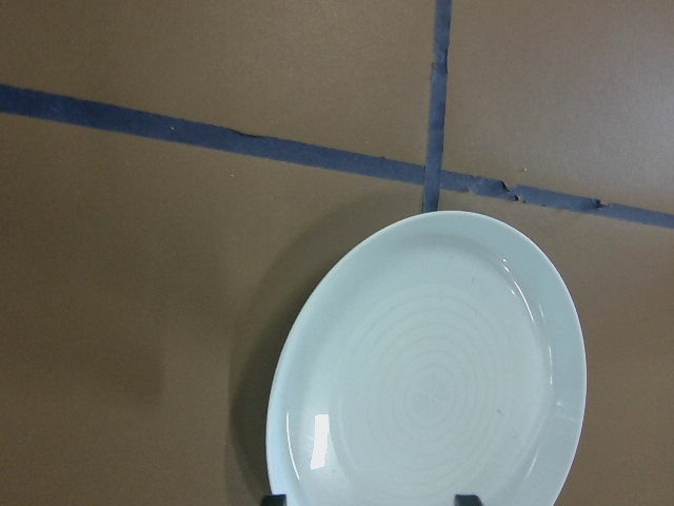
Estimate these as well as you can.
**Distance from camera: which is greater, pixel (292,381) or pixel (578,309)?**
Pixel (578,309).

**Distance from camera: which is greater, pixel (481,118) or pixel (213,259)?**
Pixel (481,118).

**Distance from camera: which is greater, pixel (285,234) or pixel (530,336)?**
Pixel (530,336).

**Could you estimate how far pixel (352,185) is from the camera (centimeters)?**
22.7 centimetres.

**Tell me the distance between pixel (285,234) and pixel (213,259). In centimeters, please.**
3.3 centimetres.

